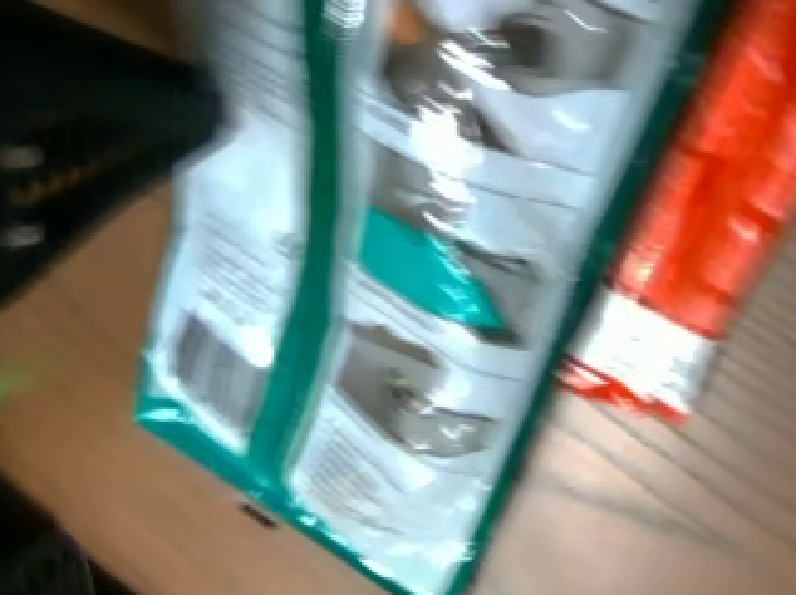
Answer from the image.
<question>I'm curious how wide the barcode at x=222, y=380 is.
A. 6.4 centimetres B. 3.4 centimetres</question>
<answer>B</answer>
